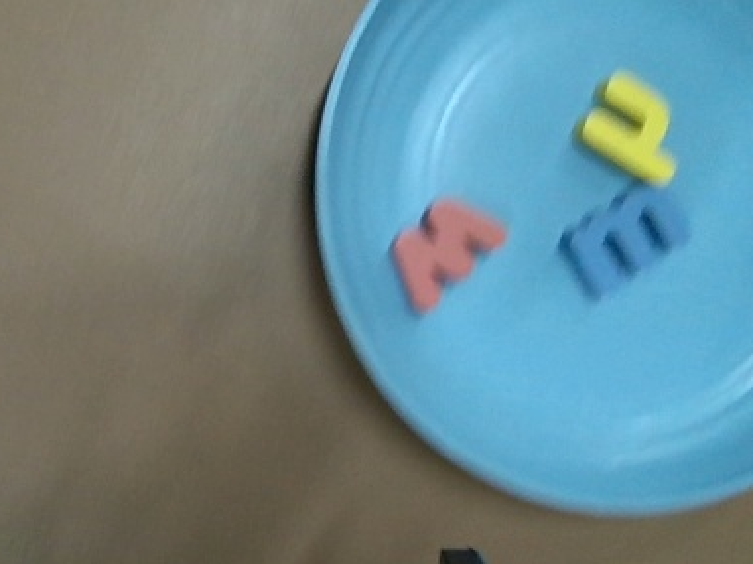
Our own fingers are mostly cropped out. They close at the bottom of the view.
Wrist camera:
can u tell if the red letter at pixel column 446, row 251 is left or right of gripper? right
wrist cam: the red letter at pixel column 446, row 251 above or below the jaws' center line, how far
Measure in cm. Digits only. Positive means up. 6.1
